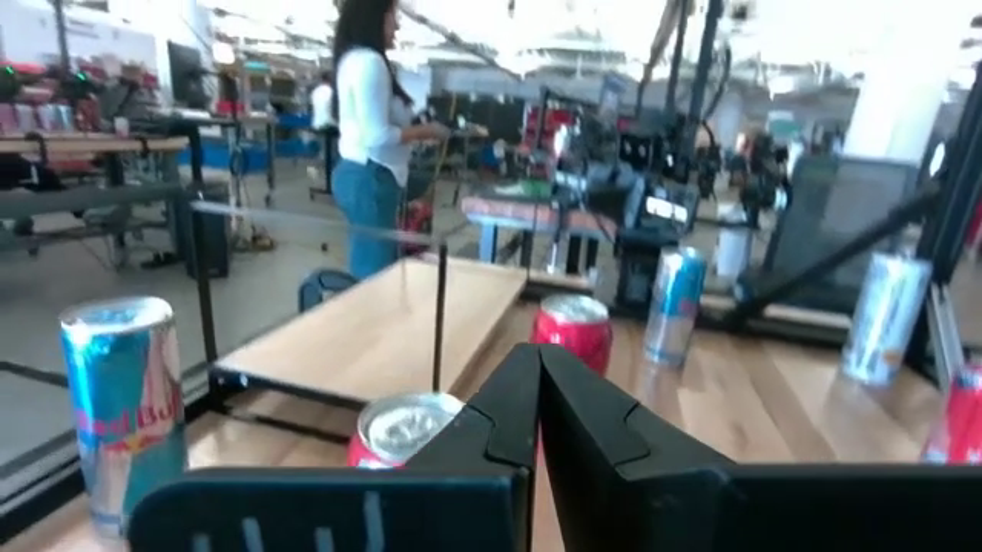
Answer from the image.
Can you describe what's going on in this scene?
Several drink cans stand on a wooden work surface in front of a dark gripper. Behind them is a busy, blurry workshop full of tables and equipment. A person with long dark hair, a white top and jeans is standing in the background.
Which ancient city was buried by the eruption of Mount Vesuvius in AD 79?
Pompeii
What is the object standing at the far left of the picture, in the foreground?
A Red Bull can
From the jaws, how far left or right is the point located at column 402, row 430?
From here, 5.1 cm to the left.
From the tips of the fingers, how far forward along the approach axis is the point located at column 402, row 430?
Around 8.8 cm forward.
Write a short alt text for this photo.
Drink cans on a wooden surface in front of a robot gripper, with a cluttered workshop behind.
